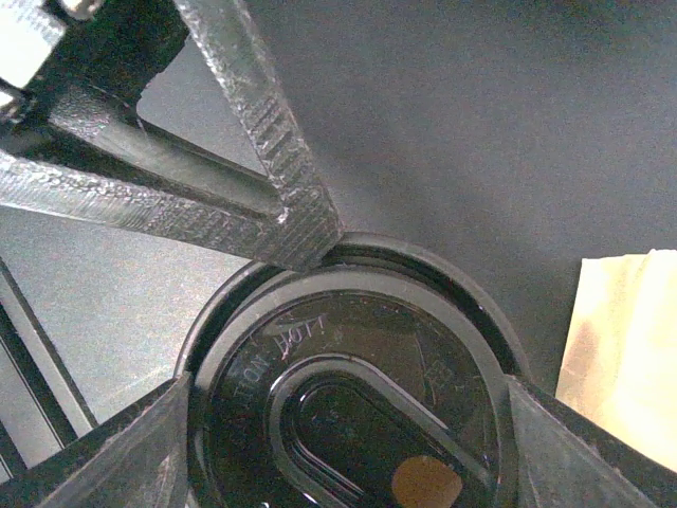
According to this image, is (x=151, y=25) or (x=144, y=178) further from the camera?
(x=151, y=25)

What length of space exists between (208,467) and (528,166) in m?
0.20

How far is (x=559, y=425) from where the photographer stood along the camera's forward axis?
71 mm

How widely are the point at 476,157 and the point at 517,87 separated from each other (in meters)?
0.04

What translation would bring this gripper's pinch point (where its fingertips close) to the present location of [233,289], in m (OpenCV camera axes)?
(-0.027, -0.025, 0.005)

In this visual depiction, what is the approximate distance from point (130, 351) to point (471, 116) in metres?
0.21

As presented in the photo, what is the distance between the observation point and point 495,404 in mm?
85

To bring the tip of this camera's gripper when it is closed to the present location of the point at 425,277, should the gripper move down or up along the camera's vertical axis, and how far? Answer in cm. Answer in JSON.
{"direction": "up", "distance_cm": 2.8}

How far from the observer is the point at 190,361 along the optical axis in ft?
0.32

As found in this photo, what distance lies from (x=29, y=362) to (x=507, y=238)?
25.4cm

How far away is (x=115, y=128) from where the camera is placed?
0.356 feet

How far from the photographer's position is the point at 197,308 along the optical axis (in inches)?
8.33

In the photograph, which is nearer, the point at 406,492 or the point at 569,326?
the point at 406,492

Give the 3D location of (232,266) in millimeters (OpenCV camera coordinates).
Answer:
(-52, 6, 212)

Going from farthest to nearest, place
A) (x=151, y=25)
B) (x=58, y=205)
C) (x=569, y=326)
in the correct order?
(x=569, y=326)
(x=151, y=25)
(x=58, y=205)

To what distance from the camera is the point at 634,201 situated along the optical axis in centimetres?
20.8

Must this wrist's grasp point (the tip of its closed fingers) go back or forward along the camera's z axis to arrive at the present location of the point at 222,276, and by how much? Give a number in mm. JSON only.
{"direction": "forward", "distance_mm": 117}

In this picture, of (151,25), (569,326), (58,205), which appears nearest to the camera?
(58,205)

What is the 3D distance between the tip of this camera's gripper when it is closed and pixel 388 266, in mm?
33

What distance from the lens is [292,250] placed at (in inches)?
3.60

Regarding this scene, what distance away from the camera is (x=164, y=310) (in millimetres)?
212

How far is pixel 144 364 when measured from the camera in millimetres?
210

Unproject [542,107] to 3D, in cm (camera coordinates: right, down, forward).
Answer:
(10.8, -7.7, 21.3)

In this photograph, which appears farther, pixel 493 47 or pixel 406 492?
pixel 493 47

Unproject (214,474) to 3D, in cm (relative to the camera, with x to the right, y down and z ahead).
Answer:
(-2.7, 4.9, 9.1)

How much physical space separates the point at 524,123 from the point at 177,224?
195 mm

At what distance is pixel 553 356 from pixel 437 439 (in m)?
0.15
